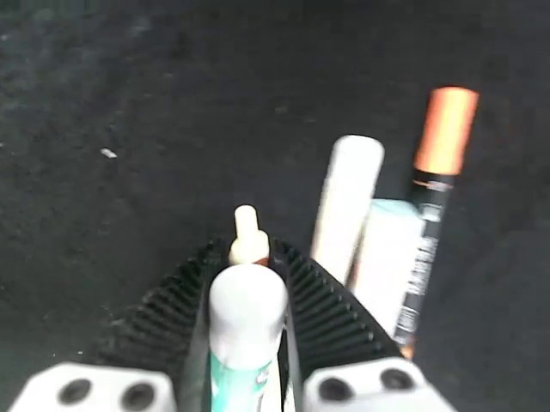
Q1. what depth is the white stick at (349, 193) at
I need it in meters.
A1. 0.141 m.

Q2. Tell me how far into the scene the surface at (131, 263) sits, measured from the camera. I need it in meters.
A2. 0.156 m.

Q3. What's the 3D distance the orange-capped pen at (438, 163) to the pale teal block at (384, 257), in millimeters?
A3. 38 mm.

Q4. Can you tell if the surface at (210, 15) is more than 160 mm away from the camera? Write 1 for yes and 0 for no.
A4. 0

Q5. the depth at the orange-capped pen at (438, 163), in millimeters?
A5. 137 mm.

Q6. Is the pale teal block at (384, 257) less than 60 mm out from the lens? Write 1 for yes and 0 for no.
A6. 0

